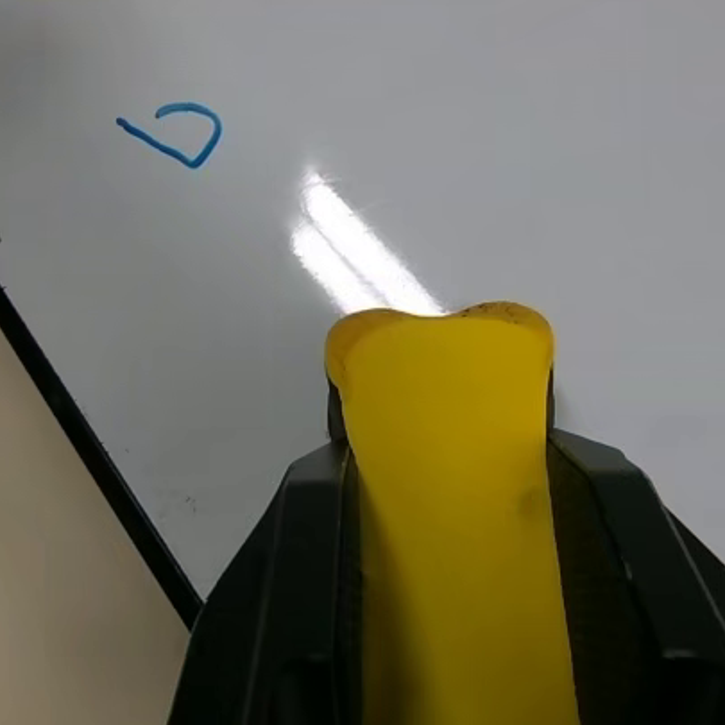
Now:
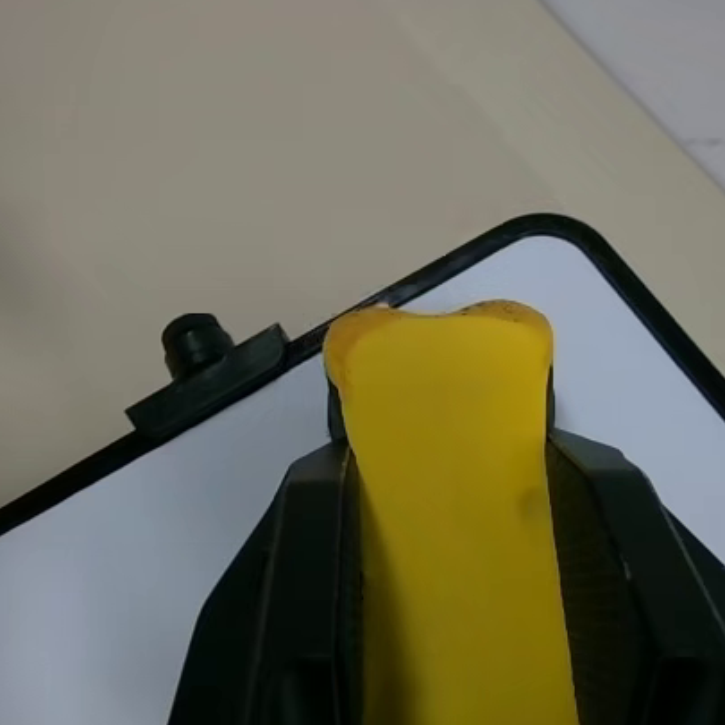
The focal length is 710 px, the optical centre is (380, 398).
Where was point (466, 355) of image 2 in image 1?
moved
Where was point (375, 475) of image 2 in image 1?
moved
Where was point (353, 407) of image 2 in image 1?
moved
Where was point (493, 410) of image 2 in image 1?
moved
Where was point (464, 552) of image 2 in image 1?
moved
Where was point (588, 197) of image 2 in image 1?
out of view
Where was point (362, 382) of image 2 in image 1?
moved
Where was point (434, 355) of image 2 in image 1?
moved
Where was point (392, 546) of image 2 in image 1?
moved
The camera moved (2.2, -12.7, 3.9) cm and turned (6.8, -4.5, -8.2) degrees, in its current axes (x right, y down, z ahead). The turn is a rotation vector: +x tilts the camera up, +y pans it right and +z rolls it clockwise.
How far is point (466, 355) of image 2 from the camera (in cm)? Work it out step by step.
Same point in image 1: it moved, so can't triangulate
Depth by eye ~ 10.2 cm
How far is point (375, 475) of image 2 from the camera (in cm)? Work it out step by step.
Same point in image 1: it moved, so can't triangulate
Depth by eye ~ 9.4 cm
